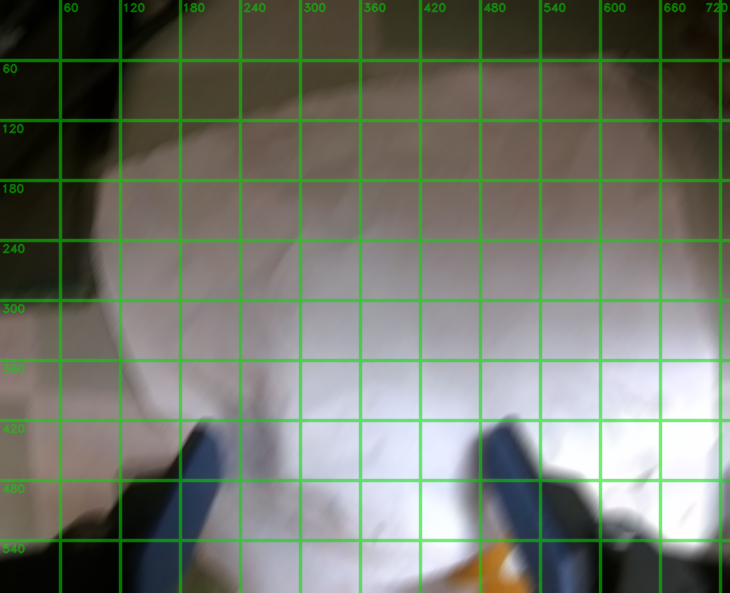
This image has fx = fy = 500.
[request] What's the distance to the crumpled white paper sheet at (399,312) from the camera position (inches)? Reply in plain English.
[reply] From where the picture was taken, the crumpled white paper sheet at (399,312) is about 4.9 inches away.
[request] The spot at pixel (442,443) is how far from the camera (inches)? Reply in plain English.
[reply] The spot at pixel (442,443) appears at a camera distance of 4.7 inches.
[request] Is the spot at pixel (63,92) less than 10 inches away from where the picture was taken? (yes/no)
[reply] Yes.
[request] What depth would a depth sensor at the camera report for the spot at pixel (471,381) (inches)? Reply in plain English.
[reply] Measured from the camera, the spot at pixel (471,381) is 4.8 inches away.
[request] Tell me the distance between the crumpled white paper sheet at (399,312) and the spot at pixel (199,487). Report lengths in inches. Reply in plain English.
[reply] In the real scene, the crumpled white paper sheet at (399,312) and the spot at pixel (199,487) are separated by 2.5 inches, point to point.
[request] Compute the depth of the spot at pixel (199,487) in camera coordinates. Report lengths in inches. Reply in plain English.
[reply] The spot at pixel (199,487) appears at a camera distance of 3.8 inches.
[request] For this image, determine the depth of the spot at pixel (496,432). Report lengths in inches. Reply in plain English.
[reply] From where the picture was taken, the spot at pixel (496,432) is about 4.4 inches away.
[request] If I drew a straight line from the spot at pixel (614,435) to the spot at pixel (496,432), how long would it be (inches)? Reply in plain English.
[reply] Measured in 3D, the distance from the spot at pixel (614,435) to the spot at pixel (496,432) is 1.5 inches.
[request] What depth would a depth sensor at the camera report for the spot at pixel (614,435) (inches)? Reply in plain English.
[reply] The estimated depth of the spot at pixel (614,435) from the camera is 4.8 inches.
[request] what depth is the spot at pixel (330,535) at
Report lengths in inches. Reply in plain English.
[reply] The distance from the camera to the spot at pixel (330,535) comes out to 4.7 inches.
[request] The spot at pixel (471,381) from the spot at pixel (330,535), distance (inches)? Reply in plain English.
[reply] The segment joining the spot at pixel (471,381) and the spot at pixel (330,535) has a length of 2.1 inches.
